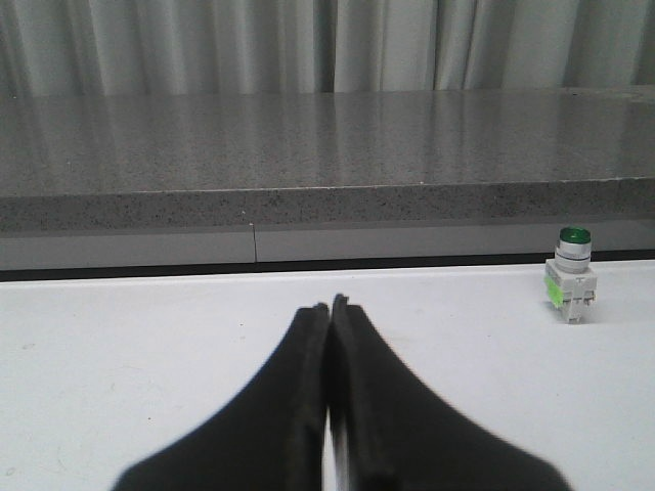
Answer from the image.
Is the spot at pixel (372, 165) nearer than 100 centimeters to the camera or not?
yes
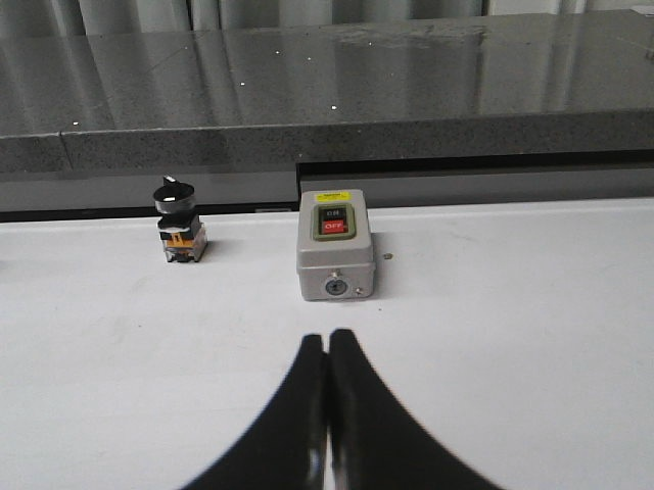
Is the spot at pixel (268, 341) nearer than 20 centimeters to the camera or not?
no
